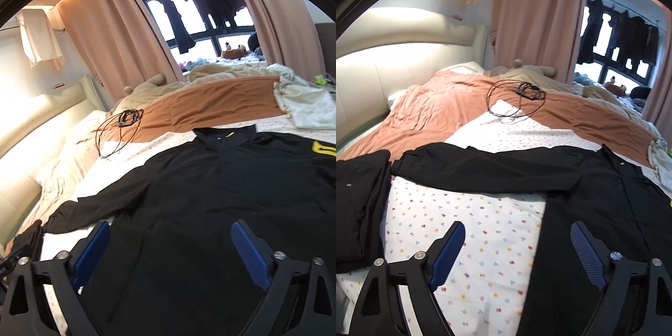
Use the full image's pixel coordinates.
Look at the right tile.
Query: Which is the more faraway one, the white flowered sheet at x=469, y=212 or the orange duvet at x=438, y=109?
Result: The orange duvet.
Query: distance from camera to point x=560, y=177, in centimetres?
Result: About 36.7 centimetres.
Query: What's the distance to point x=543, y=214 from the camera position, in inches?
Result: About 12.1 inches.
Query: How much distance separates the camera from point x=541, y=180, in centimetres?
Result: About 34.8 centimetres.
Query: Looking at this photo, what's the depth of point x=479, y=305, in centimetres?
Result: About 15.5 centimetres.
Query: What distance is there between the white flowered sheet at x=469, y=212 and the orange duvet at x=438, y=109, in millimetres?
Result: About 496 millimetres.
